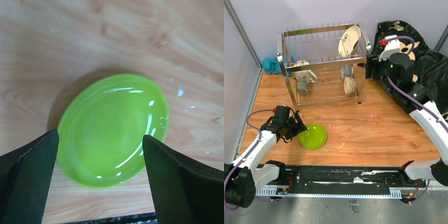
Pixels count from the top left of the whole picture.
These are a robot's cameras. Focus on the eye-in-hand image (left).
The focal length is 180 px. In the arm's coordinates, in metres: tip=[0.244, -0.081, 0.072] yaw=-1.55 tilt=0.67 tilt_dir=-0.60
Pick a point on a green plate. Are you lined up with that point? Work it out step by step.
Green plate: at (114, 128)
Spot straight below the gripper: (79, 115)
Error right in the picture ≈ 0.046 m
Error up in the picture ≈ -0.025 m
Picture right, in the arm's axes = (cos(yaw), sin(yaw)) = (cos(-1.55), sin(-1.55)) = (0.021, -1.000)
Picture up, in the arm's axes = (-sin(yaw), cos(yaw)) = (1.000, 0.021)
Move = error right × picture right + error up × picture up = 0.046 × (0.021, -1.000) + (-0.025) × (1.000, 0.021) = (-0.024, -0.047) m
Goal = tip + move = (0.244, -0.081) + (-0.024, -0.047) = (0.220, -0.128) m
Length of the move = √((-0.024)² + (-0.047)²) = 0.053 m
Lined up (within 0.02 m)? 0.053 ≥ 0.02, so no
